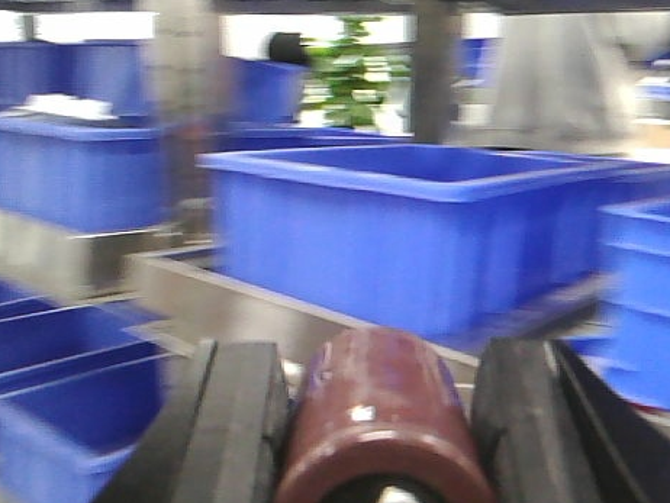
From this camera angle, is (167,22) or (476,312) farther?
(167,22)

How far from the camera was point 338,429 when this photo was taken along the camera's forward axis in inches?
3.80

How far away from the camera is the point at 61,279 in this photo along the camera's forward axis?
3.696ft

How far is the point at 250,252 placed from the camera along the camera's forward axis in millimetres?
865

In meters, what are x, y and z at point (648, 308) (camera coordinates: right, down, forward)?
(0.247, 0.045, 0.559)

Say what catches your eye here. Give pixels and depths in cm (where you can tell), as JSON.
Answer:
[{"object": "blue bin", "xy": [382, 229], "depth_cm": 71.9}, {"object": "potted plant", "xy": [351, 76]}, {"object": "dark brown cylindrical capacitor", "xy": [377, 431], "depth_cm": 9.6}]

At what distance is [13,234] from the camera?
118.8 centimetres

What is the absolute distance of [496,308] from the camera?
757mm

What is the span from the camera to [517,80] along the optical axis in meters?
1.99

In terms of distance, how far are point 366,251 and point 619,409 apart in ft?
2.07

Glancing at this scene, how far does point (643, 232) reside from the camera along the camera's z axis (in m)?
0.55

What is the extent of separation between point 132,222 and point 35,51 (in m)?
0.96

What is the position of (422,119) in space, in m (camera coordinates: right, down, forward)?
(0.178, -0.268, 1.433)

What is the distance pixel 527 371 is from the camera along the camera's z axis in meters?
0.11

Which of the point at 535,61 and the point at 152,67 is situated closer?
the point at 152,67

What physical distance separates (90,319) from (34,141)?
0.58 m

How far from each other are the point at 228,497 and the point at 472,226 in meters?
0.62

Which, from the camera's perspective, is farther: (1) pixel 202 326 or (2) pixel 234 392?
(1) pixel 202 326
